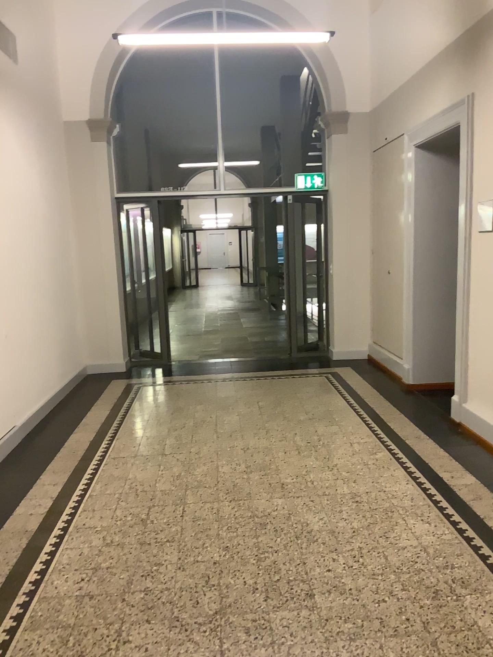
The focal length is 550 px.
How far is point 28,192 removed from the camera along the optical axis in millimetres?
4758

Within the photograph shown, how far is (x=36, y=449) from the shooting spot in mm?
4141

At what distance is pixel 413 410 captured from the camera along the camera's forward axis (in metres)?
4.68

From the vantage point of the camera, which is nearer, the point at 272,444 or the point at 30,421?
the point at 272,444

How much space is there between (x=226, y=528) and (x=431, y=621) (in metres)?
1.13

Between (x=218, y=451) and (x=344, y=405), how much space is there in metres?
1.47

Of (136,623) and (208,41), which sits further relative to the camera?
(208,41)

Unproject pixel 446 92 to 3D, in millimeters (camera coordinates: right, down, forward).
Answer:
(1576, -1792, 4277)

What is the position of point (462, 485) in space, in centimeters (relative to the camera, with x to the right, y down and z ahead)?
(131, 99, 330)

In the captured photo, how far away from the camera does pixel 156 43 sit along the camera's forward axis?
12.6 feet

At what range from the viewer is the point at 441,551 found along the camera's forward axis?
2621 millimetres

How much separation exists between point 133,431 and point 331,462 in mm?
1653

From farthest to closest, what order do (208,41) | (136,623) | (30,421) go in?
(30,421), (208,41), (136,623)

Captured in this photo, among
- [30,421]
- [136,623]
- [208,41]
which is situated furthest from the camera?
[30,421]

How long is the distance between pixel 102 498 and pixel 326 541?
139 cm

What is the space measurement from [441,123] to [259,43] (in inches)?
62.1

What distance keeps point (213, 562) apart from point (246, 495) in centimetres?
71

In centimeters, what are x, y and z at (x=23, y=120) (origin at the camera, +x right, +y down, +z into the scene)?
(-192, -173, 472)

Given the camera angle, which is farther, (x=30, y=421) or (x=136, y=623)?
(x=30, y=421)

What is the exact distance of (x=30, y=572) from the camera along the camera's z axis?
101 inches

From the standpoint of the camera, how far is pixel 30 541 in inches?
111

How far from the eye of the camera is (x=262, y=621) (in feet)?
7.19

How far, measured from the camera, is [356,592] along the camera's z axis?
2344mm
